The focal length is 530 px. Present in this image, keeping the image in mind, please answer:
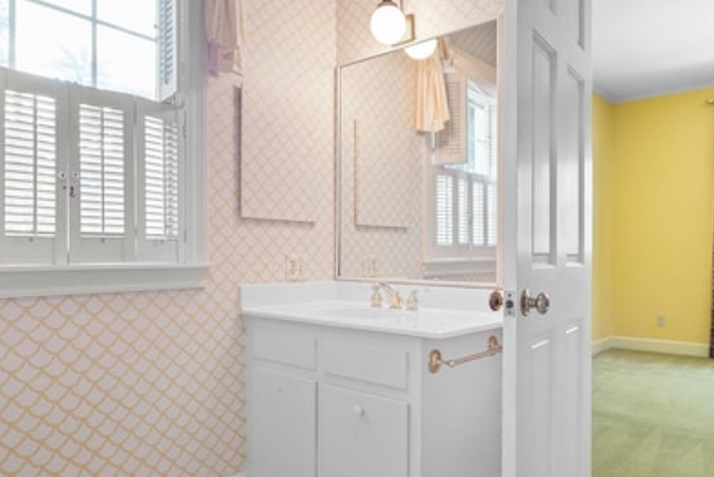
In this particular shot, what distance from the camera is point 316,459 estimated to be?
1.98 m

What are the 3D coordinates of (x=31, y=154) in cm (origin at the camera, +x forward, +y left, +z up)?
(183, 103, 26)

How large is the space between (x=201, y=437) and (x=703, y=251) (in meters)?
4.90

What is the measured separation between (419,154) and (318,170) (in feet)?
1.73

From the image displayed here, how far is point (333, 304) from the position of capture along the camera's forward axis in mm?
2541

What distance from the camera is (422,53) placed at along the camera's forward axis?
7.80 ft

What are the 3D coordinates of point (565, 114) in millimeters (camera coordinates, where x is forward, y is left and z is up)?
(1610, -647, 382)

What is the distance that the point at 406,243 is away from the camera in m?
2.43

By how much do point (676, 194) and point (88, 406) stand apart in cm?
531

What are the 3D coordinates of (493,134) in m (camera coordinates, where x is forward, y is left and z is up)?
(2.18, -0.57, 0.43)

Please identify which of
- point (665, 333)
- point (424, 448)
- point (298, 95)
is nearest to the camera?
point (424, 448)

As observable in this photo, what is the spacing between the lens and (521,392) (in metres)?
1.29

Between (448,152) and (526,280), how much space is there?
3.61 feet

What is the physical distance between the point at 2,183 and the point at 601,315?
5.17m

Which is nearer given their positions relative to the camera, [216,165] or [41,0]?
[41,0]

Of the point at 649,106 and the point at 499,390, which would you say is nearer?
the point at 499,390

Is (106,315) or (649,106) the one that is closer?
(106,315)

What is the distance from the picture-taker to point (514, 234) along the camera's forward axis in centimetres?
126

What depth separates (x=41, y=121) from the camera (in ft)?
6.09

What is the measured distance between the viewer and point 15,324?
1781mm

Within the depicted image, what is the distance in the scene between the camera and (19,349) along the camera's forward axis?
5.86ft

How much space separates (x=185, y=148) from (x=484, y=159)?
3.96ft

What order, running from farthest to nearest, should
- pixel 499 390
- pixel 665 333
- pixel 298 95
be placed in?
pixel 665 333 → pixel 298 95 → pixel 499 390
